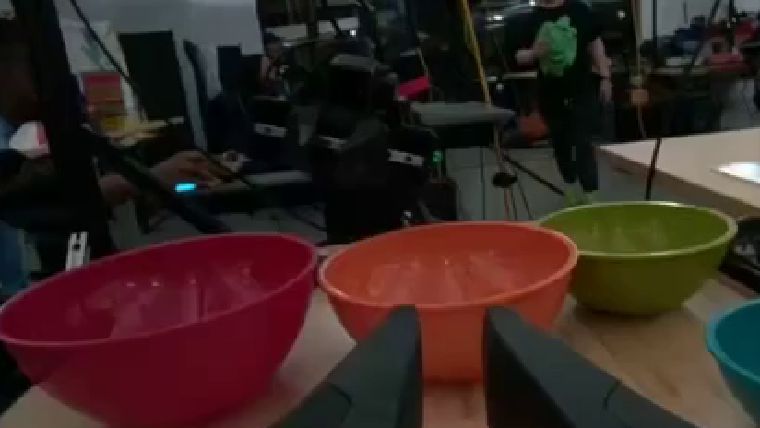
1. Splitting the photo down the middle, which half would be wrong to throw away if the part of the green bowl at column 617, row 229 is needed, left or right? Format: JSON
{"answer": "right"}
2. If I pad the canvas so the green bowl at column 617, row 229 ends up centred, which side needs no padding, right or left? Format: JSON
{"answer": "left"}
